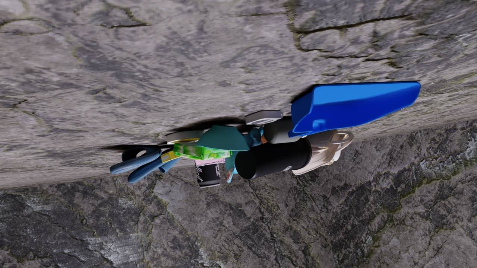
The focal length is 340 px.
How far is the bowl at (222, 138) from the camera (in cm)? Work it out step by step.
Opposite edges: (196, 143), (249, 148)
Real span parallel to the image plane ≈ 11.9 cm
Apparent span = √((249 − 196)² + (148 − 143)²) = 53 px
Distance from the camera = focal length × real span ÷ apparent span = 340 × 11.9 ÷ 53 = 76.3 cm
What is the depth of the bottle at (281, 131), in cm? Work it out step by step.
Opposite edges: (264, 137), (293, 126)
Real span parallel to the image plane ≈ 7.6 cm
Apparent span = √((293 − 264)² + (137 − 126)²) = 31 px
Distance from the camera = focal length × real span ÷ apparent span = 340 × 7.6 ÷ 31 = 83.4 cm
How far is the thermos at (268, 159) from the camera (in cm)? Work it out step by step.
Opposite edges: (235, 165), (311, 150)
Real span parallel to the image plane ≈ 19.8 cm
Apparent span = √((311 − 235)² + (165 − 150)²) = 77 px
Distance from the camera = focal length × real span ÷ apparent span = 340 × 19.8 ÷ 77 = 87.4 cm
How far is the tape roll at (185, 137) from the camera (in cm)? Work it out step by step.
Opposite edges: (166, 138), (203, 134)
Real span parallel to the image plane ≈ 9.2 cm
Apparent span = √((203 − 166)² + (138 − 134)²) = 37 px
Distance from the camera = focal length × real span ÷ apparent span = 340 × 9.2 ÷ 37 = 84.5 cm
